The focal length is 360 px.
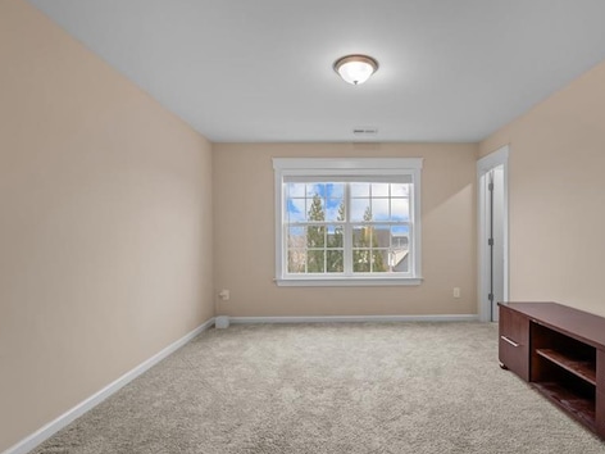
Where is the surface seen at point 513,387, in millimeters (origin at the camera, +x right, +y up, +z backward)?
(1614, -1230, -2530)

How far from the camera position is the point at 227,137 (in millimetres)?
4832

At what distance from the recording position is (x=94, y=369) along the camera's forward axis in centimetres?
266

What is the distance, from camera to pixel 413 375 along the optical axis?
9.48ft

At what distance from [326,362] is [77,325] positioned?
1.95m

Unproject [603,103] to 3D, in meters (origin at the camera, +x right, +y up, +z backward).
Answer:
(2.22, 0.91, -2.45)

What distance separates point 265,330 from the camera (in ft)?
15.0

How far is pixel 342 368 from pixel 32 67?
2.96 m

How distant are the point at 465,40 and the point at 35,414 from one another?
3.41 m

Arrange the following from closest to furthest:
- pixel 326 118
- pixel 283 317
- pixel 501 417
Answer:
pixel 501 417 < pixel 326 118 < pixel 283 317

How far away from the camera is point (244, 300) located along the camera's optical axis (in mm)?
5000

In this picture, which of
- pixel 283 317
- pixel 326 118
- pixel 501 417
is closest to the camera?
pixel 501 417

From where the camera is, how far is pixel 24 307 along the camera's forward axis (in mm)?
2134

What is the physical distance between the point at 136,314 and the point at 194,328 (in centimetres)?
125

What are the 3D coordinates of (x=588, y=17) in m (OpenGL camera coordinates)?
(1.67, 1.22, -1.96)

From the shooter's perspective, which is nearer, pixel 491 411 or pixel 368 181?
pixel 491 411

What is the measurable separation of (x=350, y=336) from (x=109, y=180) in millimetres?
2839

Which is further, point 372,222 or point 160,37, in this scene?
point 372,222

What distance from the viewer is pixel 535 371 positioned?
2.51 m

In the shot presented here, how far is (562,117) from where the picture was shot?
2928 millimetres

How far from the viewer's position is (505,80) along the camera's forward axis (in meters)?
2.82

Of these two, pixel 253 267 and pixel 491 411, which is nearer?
pixel 491 411

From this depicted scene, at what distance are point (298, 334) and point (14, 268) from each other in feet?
9.43
